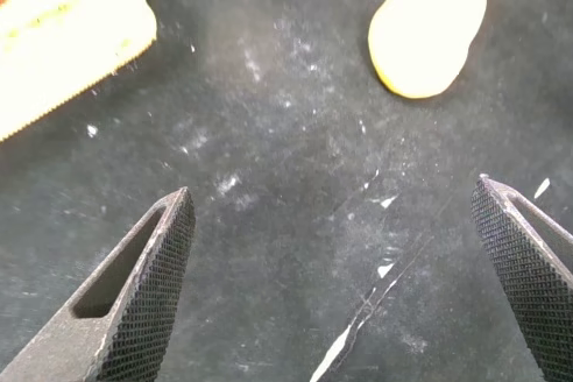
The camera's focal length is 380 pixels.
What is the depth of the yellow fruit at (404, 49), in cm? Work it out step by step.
True size ≈ 6.8 cm
Endpoints: (369, 49), (467, 49)
Apparent size = 467 - 369 = 98 px
Distance from the camera = focal length · true size / apparent size = 380 · 6.8 / 98 = 26.4 cm
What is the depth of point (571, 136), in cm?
30.9
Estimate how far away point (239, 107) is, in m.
0.257
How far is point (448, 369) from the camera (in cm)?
23.0
